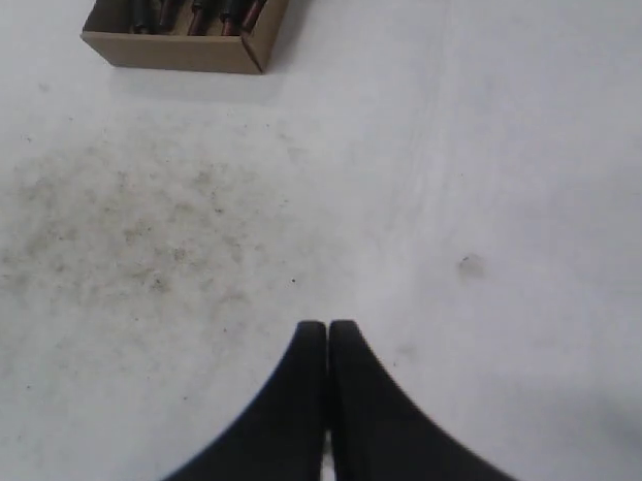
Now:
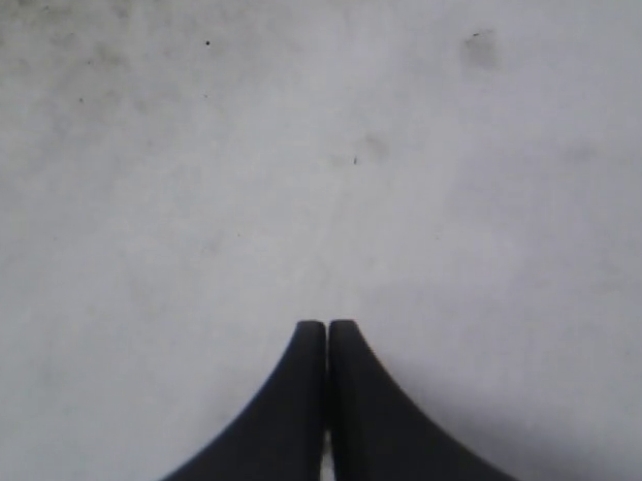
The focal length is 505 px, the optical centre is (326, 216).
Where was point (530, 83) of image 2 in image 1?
[508, 291]
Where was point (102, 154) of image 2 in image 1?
[241, 367]
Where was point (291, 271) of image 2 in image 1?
hidden
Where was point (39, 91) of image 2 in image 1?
[199, 324]
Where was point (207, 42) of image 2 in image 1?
[293, 280]
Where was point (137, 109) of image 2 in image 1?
[257, 333]
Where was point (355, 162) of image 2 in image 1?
[394, 362]
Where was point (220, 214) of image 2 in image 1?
hidden
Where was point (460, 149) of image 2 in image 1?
[462, 348]
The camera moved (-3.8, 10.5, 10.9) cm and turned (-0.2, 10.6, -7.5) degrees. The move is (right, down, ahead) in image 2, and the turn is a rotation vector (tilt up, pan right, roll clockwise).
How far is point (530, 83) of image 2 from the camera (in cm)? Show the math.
In image 1: (508, 291)
Lens distortion: small
With the camera's turn undone = (508, 291) rotated by (0.2, -10.6, 7.5) degrees = (398, 302)
Disparity in y = 302 - 83 = 219 px
Pixels from centre = 302 - 216 = 86 px
Depth = (focal length · move down - pixels from centre · move ahead) / disparity = (505 · 10.5 - 86 · 10.9) / 219 = (5302.5 - 937.4) / 219 = 4365.1 / 219 = 19.9 cm
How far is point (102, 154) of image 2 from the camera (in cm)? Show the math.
In image 1: (241, 367)
Lens distortion: small
With the camera's turn undone = (241, 367) rotated by (0.2, -10.6, 7.5) degrees = (121, 354)
Disparity in y = 354 - 154 = 200 px
Pixels from centre = 354 - 216 = 138 px
Depth = (focal length · move down - pixels from centre · move ahead) / disparity = (505 · 10.5 - 138 · 10.9) / 200 = (5302.5 - 1504.2) / 200 = 3798.3 / 200 = 19.0 cm
